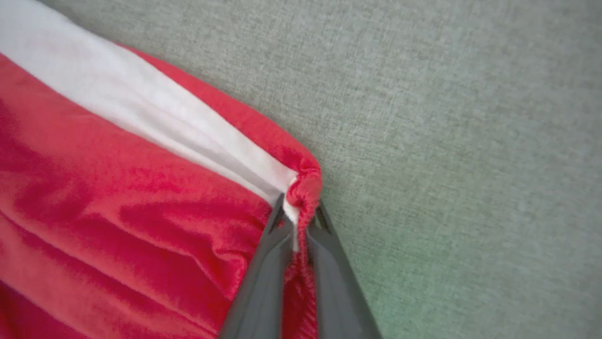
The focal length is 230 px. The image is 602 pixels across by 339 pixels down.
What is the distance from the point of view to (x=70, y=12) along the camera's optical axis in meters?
0.10

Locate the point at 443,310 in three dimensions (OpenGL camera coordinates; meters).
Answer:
(0.060, -0.059, -0.094)

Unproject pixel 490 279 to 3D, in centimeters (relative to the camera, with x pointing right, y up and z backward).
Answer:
(7.9, -4.6, -9.3)

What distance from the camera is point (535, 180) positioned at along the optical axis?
0.09 m

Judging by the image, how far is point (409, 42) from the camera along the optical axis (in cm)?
9.0

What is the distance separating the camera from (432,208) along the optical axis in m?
0.09

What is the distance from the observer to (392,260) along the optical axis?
94mm

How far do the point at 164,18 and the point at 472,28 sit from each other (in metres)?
0.13

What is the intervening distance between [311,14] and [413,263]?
10.9 cm

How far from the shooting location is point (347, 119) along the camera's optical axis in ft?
0.30

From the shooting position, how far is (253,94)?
0.09m

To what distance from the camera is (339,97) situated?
0.301ft

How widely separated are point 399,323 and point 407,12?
0.419 ft

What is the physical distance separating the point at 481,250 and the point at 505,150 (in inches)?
1.64

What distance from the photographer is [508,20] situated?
89mm

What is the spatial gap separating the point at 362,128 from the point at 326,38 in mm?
39

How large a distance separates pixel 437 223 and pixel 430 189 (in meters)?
0.01

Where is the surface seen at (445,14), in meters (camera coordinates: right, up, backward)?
(0.058, 0.062, -0.090)
